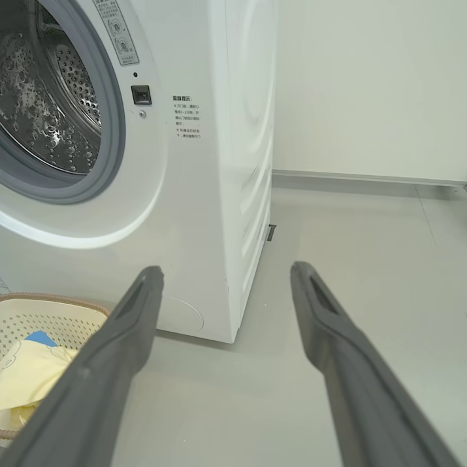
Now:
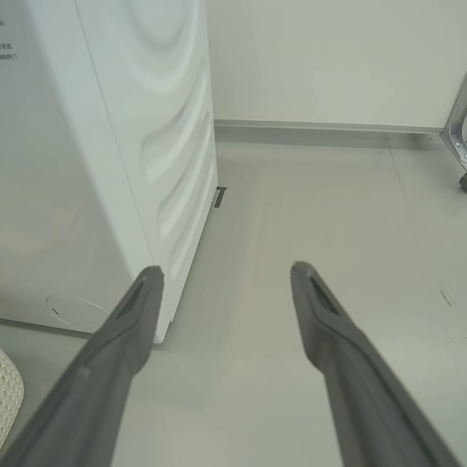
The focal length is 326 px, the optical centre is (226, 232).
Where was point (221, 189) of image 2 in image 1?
[272, 226]
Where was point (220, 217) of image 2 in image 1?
[272, 248]
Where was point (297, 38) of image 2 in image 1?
[340, 108]
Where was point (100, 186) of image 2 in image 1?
[224, 213]
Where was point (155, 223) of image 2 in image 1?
[241, 244]
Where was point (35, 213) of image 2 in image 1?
[171, 231]
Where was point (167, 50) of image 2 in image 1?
[257, 124]
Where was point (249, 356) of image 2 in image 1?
[304, 360]
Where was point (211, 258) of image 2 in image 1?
[268, 282]
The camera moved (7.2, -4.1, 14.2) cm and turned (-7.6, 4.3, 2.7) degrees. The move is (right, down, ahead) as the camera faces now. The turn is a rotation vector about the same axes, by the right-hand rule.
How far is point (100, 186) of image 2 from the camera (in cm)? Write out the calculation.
In image 1: (224, 213)
Lens distortion: small
With the camera's turn undone = (224, 213) rotated by (7.6, -4.3, -2.7) degrees = (197, 170)
Shift in x = 197 − 100 = 97 px
Pixels from centre = 197 − 226 = -29 px
Depth = (focal length × move right − pixels from centre × move ahead) ÷ shift = (326 × 7.2 − (-29) × 14.2) ÷ 97 = (2347.2 − (-411.8)) ÷ 97 = 2759 ÷ 97 = 28.4 cm
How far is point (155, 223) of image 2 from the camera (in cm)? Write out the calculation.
In image 1: (241, 244)
Lens distortion: small
With the camera's turn undone = (241, 244) rotated by (7.6, -4.3, -2.7) degrees = (216, 201)
Shift in x = 216 − 155 = 61 px
Pixels from centre = 216 − 226 = -10 px
Depth = (focal length × move right − pixels from centre × move ahead) ÷ shift = (326 × 7.2 − (-10) × 14.2) ÷ 61 = (2347.2 − (-142)) ÷ 61 = 2489.2 ÷ 61 = 40.8 cm
